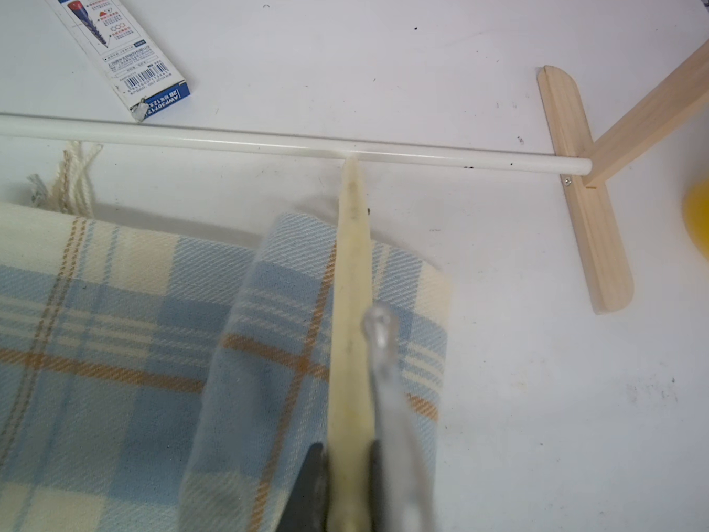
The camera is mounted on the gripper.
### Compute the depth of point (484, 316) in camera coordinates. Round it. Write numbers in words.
twenty-six centimetres

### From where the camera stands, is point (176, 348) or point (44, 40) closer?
point (176, 348)

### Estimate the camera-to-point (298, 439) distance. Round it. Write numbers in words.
nineteen centimetres

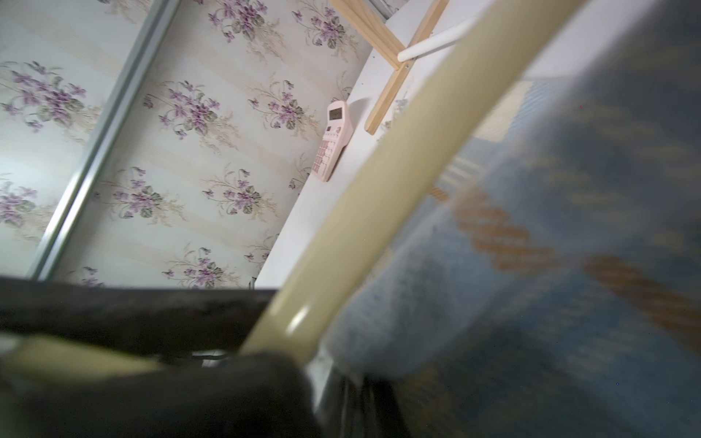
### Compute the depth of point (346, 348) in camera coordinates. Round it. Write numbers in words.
eight centimetres

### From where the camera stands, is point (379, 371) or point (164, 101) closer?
point (379, 371)

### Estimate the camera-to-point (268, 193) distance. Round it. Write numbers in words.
sixty-five centimetres

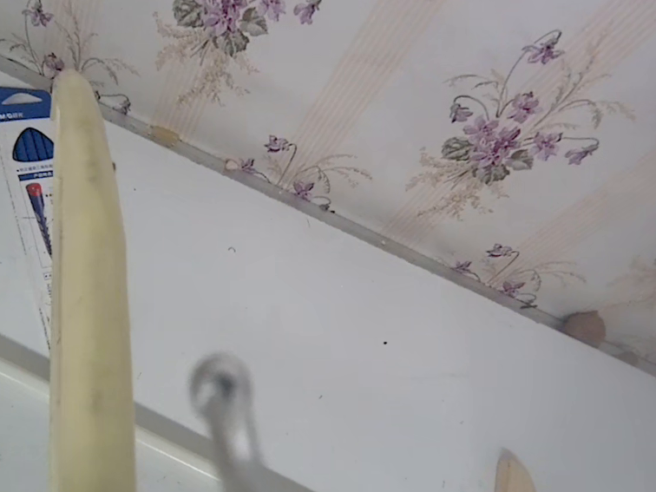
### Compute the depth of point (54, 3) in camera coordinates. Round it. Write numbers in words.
forty-three centimetres

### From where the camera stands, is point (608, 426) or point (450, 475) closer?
point (450, 475)

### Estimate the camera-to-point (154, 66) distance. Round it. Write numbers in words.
forty-seven centimetres

